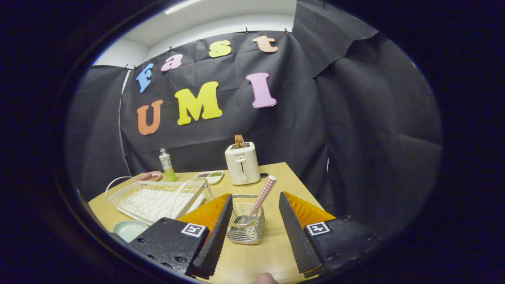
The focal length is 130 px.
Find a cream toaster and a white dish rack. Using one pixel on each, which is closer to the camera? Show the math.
Cream toaster: pixel (241, 156), depth: about 47.3 cm
White dish rack: pixel (181, 197), depth: about 36.8 cm
Compare the depths: 36.8 < 47.3
Closer to the camera: white dish rack
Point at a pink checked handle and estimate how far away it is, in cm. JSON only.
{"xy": [270, 182], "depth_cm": 16.5}
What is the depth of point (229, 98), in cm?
77.5
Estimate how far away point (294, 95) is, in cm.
79.6
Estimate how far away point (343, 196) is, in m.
0.608
